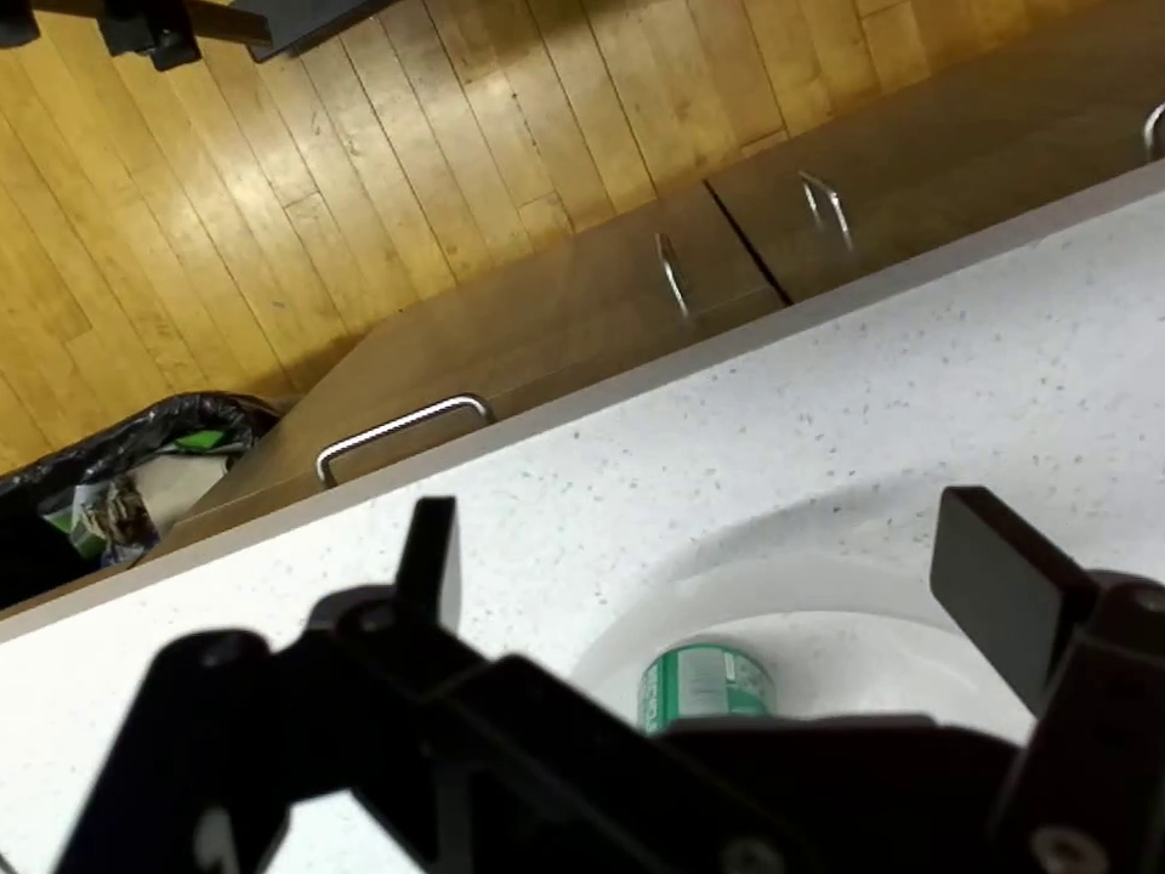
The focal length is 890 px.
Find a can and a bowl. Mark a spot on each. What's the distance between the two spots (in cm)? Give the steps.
Can: pixel (705, 684), depth ≈ 34.8 cm
Bowl: pixel (827, 586), depth ≈ 35.4 cm
Difference across the image ≈ 6.2 cm
Depth difference = 35.4 − 34.8 = 0.6 cm
Straight-line distance = √(difference across the image² + depth difference²) = √(6.2² + 0.6²) = 6.2 cm
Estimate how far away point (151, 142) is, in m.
1.16
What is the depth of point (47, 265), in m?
1.23
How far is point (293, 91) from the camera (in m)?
1.13
